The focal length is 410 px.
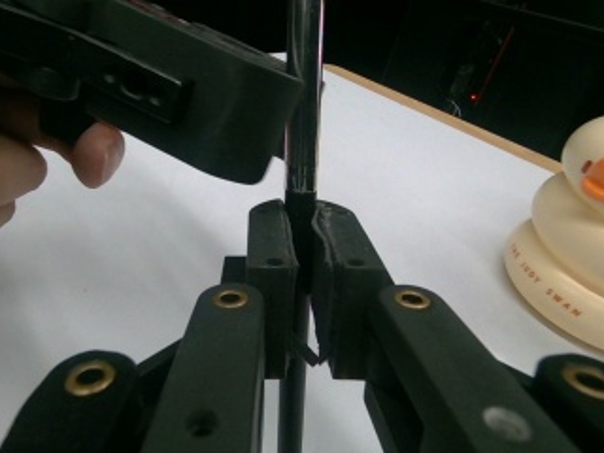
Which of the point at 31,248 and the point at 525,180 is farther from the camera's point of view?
the point at 525,180

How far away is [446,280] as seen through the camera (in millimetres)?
249

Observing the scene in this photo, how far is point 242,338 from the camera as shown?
62mm

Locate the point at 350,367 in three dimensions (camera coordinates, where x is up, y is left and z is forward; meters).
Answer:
(-0.028, -0.009, 0.083)

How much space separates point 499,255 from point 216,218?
18.7 cm

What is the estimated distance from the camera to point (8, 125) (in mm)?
137

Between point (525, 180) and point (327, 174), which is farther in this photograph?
point (525, 180)

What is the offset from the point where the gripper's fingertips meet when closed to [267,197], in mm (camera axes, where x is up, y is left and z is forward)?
(29, 23, 172)

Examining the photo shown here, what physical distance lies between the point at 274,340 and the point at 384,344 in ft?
0.07

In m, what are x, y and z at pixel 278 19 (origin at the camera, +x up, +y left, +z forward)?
(0.703, 0.082, 1.388)

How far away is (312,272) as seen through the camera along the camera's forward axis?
9.7 cm

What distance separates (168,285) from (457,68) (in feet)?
6.23

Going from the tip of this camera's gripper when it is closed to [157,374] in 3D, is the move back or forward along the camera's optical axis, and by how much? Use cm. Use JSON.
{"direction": "back", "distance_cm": 4.8}

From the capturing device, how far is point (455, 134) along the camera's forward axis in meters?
0.45

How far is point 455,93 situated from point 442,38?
0.51 m

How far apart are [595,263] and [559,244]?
0.02m

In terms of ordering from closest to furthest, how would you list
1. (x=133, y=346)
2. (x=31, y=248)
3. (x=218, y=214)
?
(x=133, y=346) < (x=31, y=248) < (x=218, y=214)

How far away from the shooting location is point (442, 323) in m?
0.07

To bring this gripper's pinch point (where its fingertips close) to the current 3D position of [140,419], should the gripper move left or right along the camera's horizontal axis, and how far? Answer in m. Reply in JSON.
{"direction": "left", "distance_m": 0.021}

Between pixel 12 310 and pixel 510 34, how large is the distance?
2.02 metres

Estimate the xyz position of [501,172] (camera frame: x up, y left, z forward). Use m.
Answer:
(0.049, -0.181, 0.392)

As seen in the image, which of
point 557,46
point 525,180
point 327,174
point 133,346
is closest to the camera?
point 133,346

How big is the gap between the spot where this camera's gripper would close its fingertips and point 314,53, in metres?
0.05

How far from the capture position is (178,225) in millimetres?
242

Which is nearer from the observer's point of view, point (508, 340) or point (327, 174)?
point (508, 340)

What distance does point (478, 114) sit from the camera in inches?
74.56

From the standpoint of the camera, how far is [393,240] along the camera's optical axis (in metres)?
0.27
